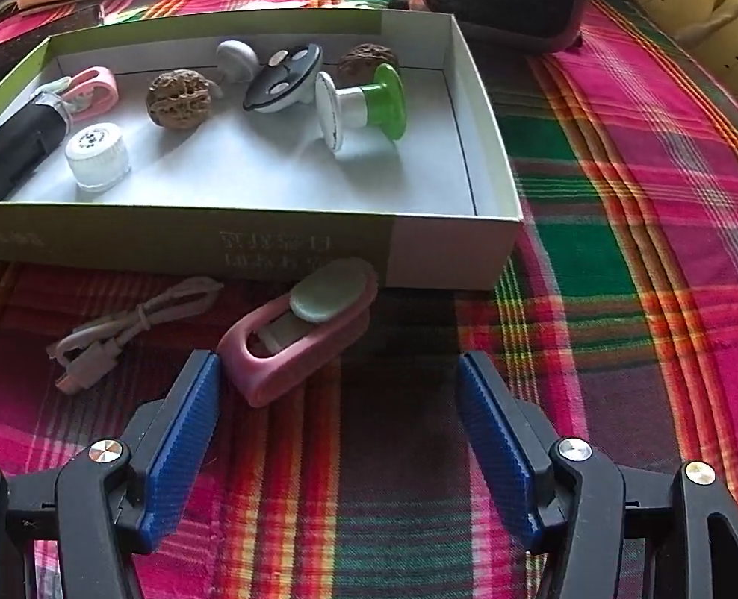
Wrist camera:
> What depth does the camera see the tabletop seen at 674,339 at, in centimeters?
Around 14.6 centimeters.
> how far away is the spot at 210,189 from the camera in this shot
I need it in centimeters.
About 17.2 centimeters.
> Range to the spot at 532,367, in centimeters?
It's about 13.9 centimeters away.
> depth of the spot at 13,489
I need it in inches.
It's about 2.4 inches away.
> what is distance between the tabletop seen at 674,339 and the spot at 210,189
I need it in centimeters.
Approximately 19.1 centimeters.
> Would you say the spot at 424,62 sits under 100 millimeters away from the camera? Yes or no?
no
